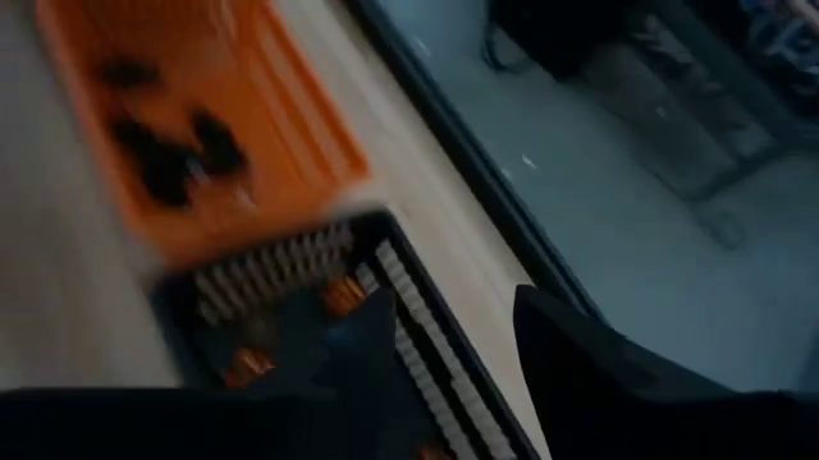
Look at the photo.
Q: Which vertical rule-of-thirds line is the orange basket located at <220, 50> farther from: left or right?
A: Right
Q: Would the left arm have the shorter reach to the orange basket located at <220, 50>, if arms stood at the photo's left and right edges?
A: Yes
